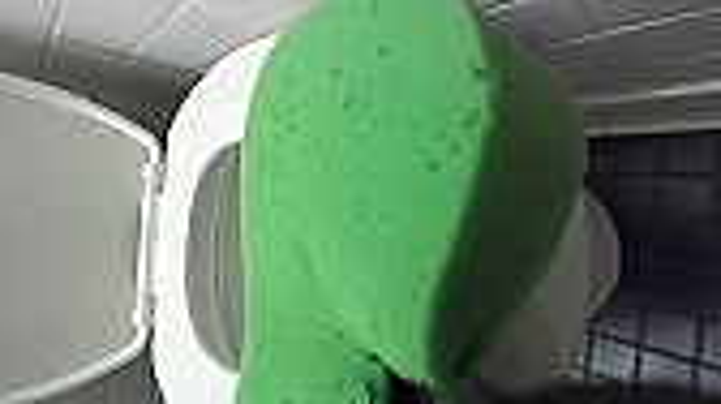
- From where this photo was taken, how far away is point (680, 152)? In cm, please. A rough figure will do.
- 43 cm.
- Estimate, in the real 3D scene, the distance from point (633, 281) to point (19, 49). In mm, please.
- 922 mm.
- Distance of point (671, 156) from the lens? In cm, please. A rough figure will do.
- 44 cm.
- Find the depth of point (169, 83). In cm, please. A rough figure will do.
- 63 cm.
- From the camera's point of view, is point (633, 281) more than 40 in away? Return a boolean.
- False
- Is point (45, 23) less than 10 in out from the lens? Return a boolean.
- False
